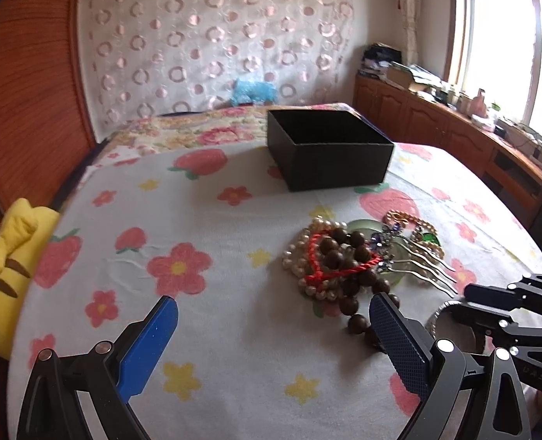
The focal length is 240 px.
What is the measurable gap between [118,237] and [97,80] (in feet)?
7.180

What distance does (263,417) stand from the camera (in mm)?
102

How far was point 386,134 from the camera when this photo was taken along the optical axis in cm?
173.8

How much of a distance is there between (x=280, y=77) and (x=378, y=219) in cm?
204.8

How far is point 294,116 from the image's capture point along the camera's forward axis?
0.320 metres

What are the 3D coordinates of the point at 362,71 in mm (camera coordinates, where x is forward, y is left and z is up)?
(1852, -863, 1434)

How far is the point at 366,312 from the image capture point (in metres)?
0.155

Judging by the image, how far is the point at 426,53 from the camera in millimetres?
1368

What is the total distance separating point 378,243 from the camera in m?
0.189

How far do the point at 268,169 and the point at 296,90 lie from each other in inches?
78.17

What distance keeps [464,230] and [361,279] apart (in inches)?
7.55

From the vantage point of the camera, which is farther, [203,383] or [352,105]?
[352,105]

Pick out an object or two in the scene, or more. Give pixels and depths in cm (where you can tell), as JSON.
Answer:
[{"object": "flowered cover", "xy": [196, 127], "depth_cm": 116.2}, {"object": "yellow plush toy", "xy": [10, 260]}]

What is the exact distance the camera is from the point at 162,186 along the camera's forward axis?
0.268 metres

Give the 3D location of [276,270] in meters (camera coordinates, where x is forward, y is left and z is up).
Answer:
(0.184, -0.004, -0.039)

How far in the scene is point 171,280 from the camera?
0.173 meters

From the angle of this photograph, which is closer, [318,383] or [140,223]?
[318,383]

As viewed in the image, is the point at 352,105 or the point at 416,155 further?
the point at 352,105
